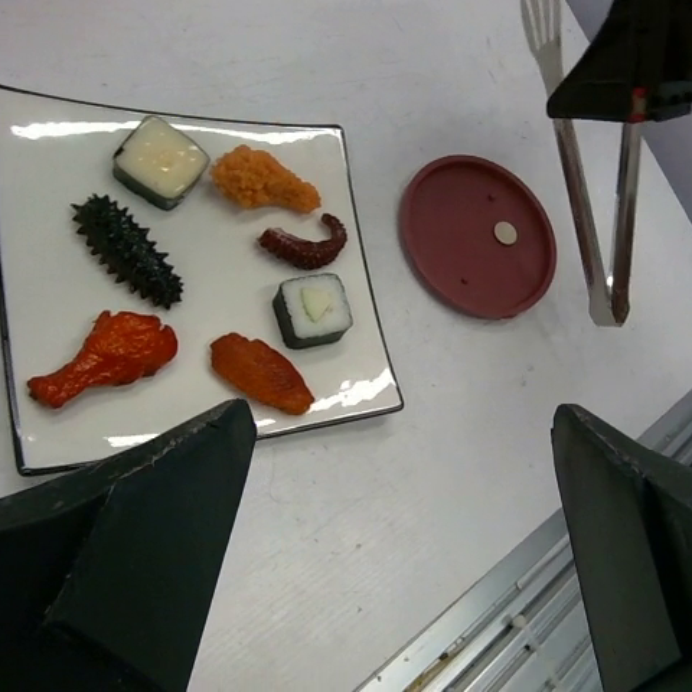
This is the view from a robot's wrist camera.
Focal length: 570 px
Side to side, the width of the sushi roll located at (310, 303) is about 4 centimetres.
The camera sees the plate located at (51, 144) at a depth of 34 centimetres.
